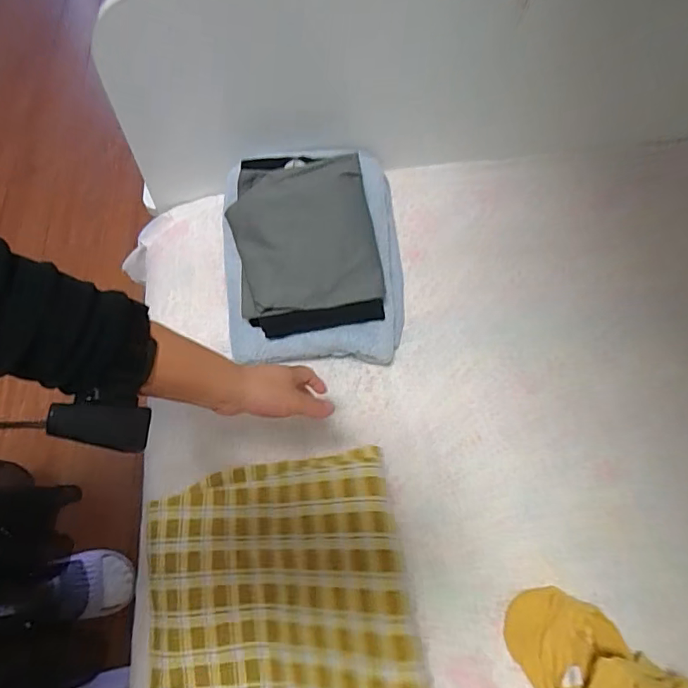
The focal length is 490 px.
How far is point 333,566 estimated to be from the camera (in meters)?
0.56

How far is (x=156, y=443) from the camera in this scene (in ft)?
2.21

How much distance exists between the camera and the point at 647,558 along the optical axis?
64.1cm

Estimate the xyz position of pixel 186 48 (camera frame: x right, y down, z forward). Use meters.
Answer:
(-0.226, -0.424, 0.629)

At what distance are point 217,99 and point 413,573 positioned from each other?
716mm

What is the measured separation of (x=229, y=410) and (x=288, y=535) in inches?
8.71

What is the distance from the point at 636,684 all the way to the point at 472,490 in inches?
8.41

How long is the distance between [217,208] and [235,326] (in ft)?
0.78

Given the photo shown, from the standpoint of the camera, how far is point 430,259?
797 millimetres

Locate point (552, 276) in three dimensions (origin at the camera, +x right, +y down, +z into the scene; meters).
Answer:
(0.318, -0.114, 0.800)

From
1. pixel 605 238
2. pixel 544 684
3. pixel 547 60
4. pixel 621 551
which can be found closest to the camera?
pixel 544 684

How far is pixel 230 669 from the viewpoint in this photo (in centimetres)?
55.5

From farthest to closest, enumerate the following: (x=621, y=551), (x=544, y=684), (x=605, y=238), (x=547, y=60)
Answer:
(x=605, y=238) > (x=547, y=60) > (x=621, y=551) > (x=544, y=684)

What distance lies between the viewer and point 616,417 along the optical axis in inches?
27.75

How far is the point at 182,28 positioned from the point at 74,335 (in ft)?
1.64

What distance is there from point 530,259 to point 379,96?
1.160 ft

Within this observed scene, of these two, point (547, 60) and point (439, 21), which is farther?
point (547, 60)

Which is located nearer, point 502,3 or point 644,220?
point 502,3

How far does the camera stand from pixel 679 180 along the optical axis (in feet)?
2.76

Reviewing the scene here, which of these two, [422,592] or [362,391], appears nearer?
[422,592]

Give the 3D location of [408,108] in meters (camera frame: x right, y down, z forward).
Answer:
(0.101, -0.387, 0.765)

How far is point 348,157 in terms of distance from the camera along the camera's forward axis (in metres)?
0.69

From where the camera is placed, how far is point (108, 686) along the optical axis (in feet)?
2.82
